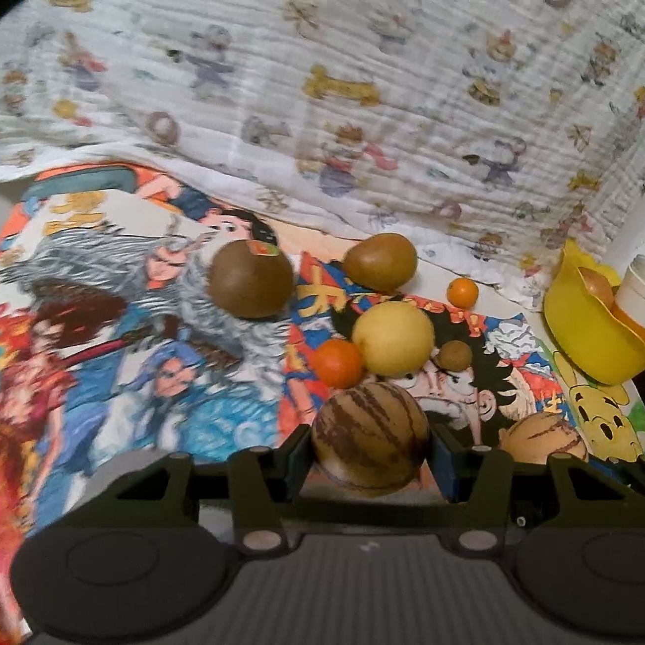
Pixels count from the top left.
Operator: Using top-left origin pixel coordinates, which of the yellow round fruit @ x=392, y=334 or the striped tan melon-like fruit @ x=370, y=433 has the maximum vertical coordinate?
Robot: the striped tan melon-like fruit
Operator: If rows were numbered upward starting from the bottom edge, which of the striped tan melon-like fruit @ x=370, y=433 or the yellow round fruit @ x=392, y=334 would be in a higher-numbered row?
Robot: the yellow round fruit
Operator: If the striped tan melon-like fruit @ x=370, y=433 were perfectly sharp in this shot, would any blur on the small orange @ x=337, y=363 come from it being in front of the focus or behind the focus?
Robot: behind the focus
